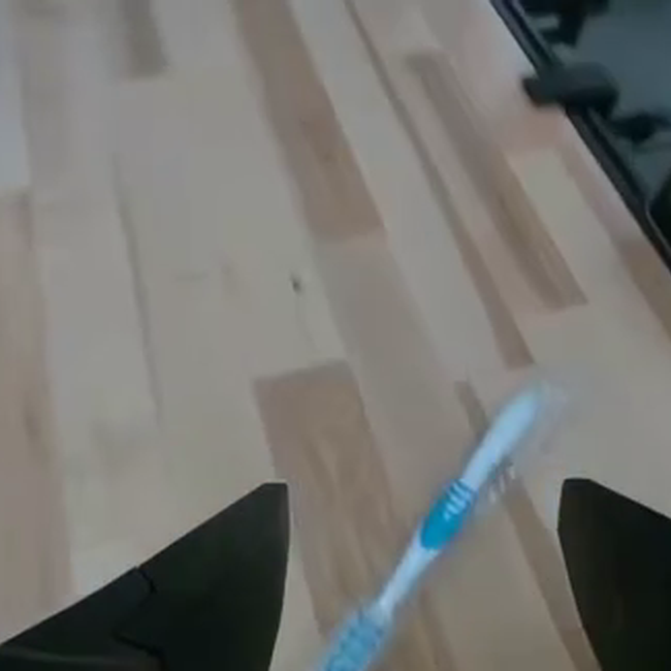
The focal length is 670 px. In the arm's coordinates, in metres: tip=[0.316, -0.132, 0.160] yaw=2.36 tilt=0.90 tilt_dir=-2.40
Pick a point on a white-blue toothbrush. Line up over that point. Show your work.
White-blue toothbrush: pixel (364, 630)
Going straight down, the gripper lands at: (375, 661)
Error right in the picture ≈ -0.004 m
Error up in the picture ≈ 0.011 m
Picture right, in the arm's axes = (cos(yaw), sin(yaw)) = (cos(2.36), sin(2.36)) = (-0.710, 0.704)
Picture up, in the arm's axes = (-sin(yaw), cos(yaw)) = (-0.704, -0.710)
Move = error right × picture right + error up × picture up = -0.004 × (-0.710, 0.704) + 0.011 × (-0.704, -0.710) = (-0.005, -0.011) m
New position = tip + move = (0.316, -0.132) + (-0.005, -0.011) = (0.311, -0.143) m
Distance to move = √((-0.005)² + (-0.011)²) = 0.012 m
Lined up to begin with (within 0.02 m)? 0.012 < 0.02, so yes
